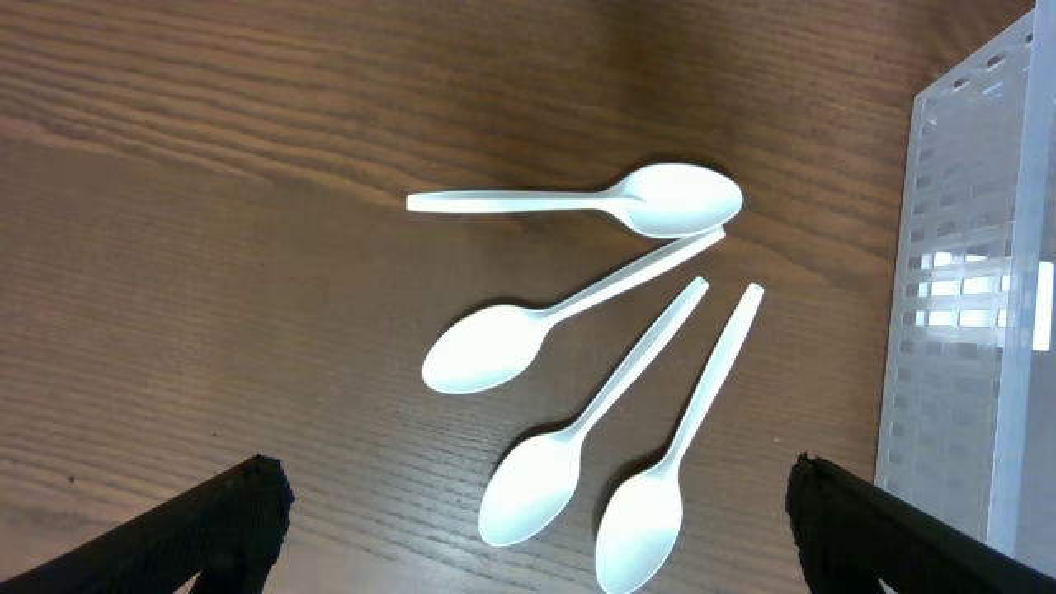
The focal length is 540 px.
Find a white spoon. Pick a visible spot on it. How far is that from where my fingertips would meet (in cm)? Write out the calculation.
Where the fingertips would meet: pixel (526, 487), depth: about 9.5 cm
White spoon: pixel (677, 198), depth: about 27.0 cm
Ahead = object depth - fingertip depth = 27.0 - 9.5 = 17.5 cm
Right of the fingertips: about 7.4 cm
Down from the fingertips: about -8.3 cm
Total distance = sqrt(ahead^2 + right^2 + down^2) = sqrt(17.5^2 + 7.4^2 + (-8.3)^2) = 20.7 cm
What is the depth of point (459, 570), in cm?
27.3
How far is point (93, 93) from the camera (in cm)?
28.5
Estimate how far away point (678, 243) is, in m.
0.276
